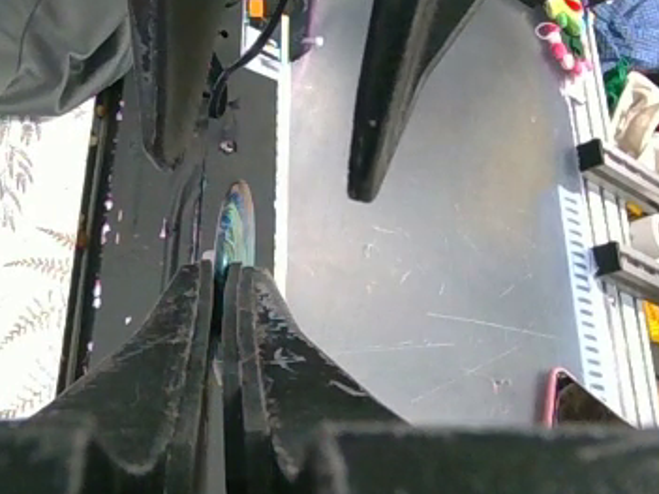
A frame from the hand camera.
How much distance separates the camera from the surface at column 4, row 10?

Approximately 40.7 cm.

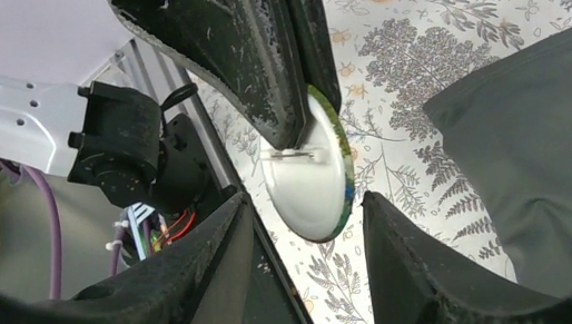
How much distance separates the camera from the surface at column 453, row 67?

Approximately 41.2 cm.

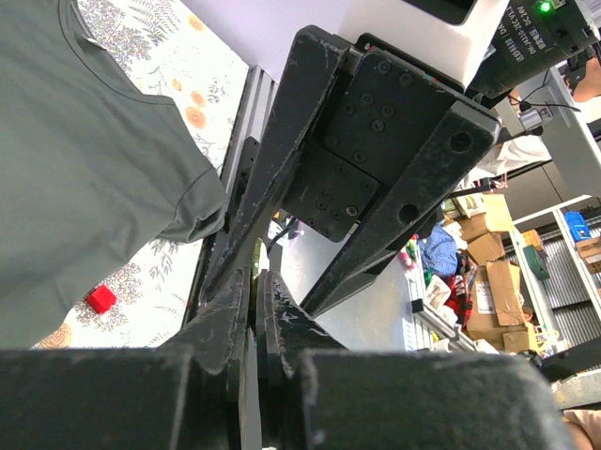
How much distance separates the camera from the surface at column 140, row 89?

Approximately 51.7 cm.

